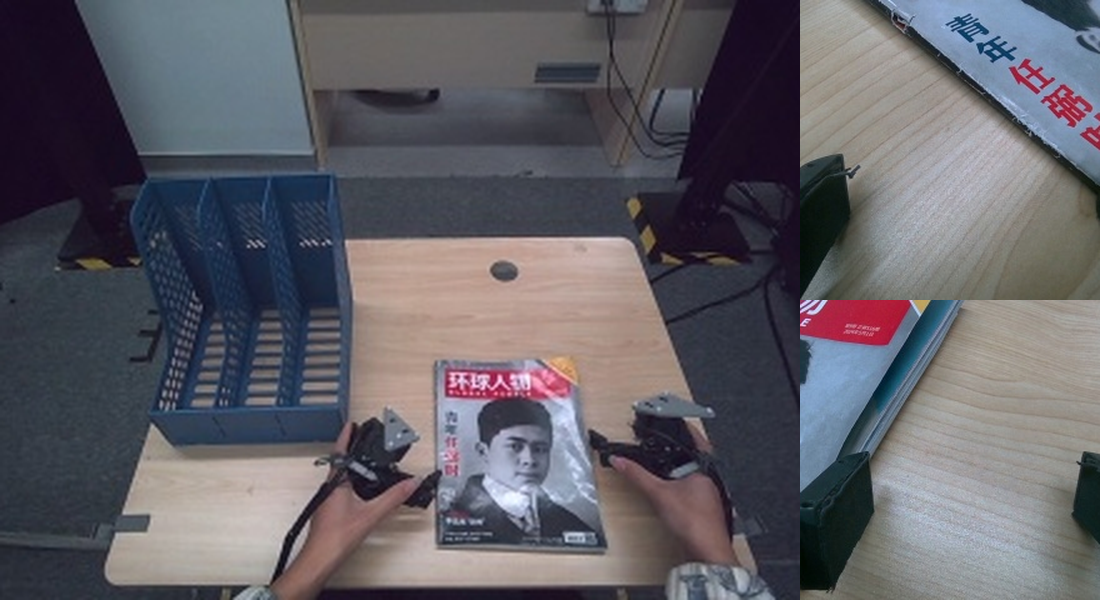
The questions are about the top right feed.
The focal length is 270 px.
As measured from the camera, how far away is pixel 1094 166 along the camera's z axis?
0.331 feet

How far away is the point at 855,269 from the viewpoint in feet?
0.28

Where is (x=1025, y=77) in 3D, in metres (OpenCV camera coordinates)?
(0.033, -0.032, 0.117)

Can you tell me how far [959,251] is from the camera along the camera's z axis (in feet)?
0.30

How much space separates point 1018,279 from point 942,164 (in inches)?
1.85

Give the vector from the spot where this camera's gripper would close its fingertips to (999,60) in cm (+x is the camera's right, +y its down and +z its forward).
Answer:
(1.4, -4.6, 0.8)

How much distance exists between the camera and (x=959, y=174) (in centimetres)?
10.3

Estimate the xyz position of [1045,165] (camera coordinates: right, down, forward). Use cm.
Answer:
(3.7, 0.6, 10.5)

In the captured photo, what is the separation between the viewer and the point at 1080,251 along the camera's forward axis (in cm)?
9.1

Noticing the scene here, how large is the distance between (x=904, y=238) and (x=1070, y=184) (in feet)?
0.21

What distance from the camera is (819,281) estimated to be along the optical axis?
8.5cm

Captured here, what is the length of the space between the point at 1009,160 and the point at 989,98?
1.12 inches

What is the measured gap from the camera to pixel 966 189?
100mm

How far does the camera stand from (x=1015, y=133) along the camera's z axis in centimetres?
11.2

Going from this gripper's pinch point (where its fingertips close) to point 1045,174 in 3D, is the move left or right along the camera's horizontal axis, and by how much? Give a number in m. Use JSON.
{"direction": "right", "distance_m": 0.028}

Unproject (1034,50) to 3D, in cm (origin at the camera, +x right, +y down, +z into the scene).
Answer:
(3.9, -4.6, 12.5)

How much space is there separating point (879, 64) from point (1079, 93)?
9.0 cm

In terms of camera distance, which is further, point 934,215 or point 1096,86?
point 1096,86

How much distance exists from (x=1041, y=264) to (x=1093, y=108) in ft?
0.22

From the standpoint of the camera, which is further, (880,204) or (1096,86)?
(1096,86)

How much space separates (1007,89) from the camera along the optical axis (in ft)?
0.37

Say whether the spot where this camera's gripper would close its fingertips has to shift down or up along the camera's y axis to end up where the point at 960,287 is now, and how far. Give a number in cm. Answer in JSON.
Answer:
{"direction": "down", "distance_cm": 3.7}

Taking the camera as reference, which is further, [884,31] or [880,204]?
[884,31]

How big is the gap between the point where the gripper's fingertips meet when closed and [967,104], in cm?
2.7
